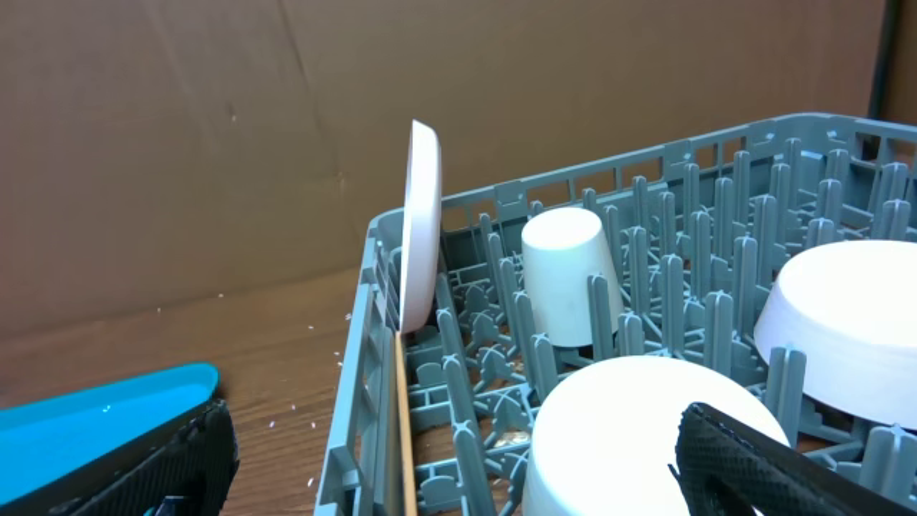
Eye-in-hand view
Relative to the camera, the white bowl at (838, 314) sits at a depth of 22.9 centimeters.
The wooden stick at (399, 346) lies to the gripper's left.
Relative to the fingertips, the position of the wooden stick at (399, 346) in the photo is higher.
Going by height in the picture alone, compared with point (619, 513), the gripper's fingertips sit higher.
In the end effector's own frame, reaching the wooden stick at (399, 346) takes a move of 4.5 centimeters to the left, 14.3 centimeters down and 22.9 centimeters forward.
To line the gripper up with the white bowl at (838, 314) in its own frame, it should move 19.1 centimeters to the right and 5.0 centimeters down.
